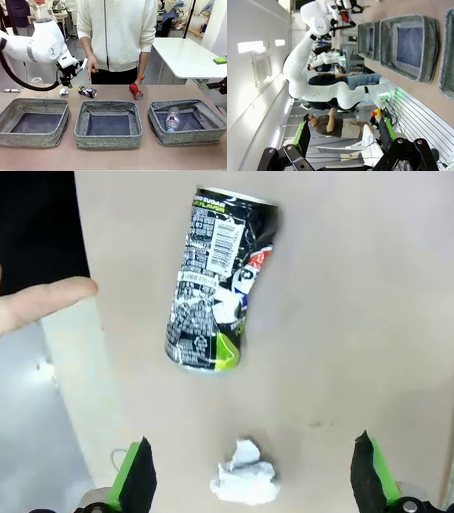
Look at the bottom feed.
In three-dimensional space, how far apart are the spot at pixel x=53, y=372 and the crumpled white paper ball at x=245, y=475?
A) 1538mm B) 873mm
A

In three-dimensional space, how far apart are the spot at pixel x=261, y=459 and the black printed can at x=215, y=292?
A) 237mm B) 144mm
B

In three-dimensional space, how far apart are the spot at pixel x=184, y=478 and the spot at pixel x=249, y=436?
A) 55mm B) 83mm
B

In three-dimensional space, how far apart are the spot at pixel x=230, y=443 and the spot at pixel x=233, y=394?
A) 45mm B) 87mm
A

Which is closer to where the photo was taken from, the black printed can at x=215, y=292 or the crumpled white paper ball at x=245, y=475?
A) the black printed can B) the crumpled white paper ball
A

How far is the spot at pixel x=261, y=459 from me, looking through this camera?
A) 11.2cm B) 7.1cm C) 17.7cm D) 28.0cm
D

